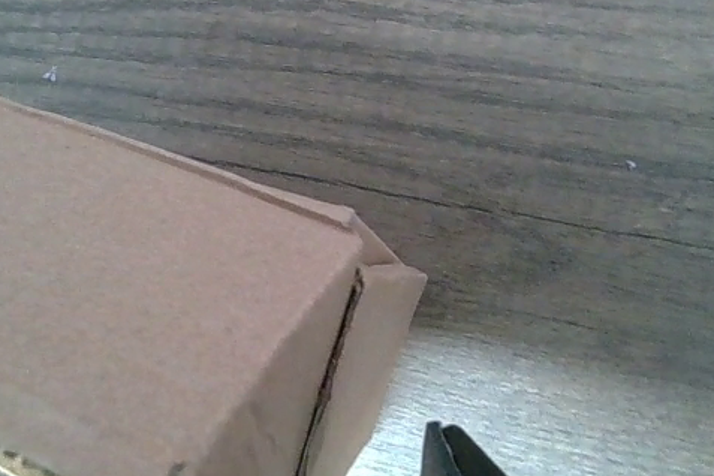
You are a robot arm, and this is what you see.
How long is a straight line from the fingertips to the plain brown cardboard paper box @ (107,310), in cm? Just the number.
4.7
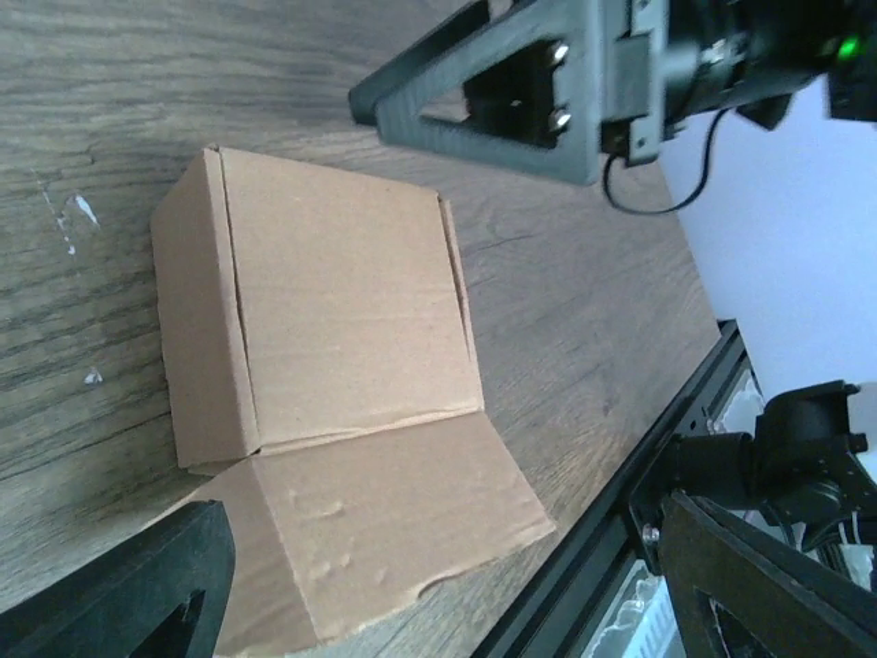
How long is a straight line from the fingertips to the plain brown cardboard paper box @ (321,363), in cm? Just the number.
10.0
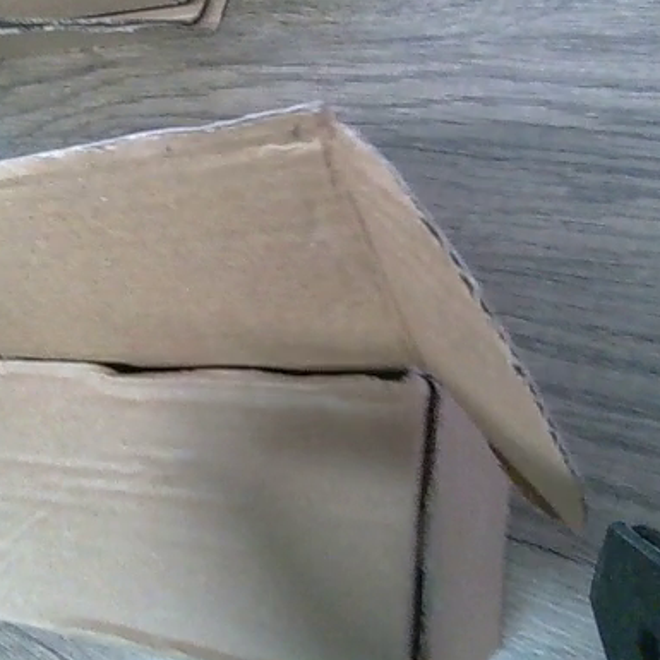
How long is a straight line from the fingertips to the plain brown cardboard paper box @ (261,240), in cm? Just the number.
4.8
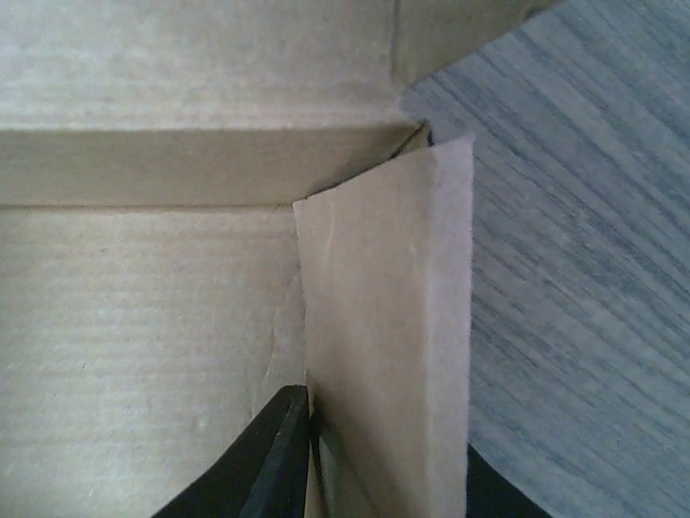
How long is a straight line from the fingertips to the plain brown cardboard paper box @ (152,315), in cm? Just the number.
5.2
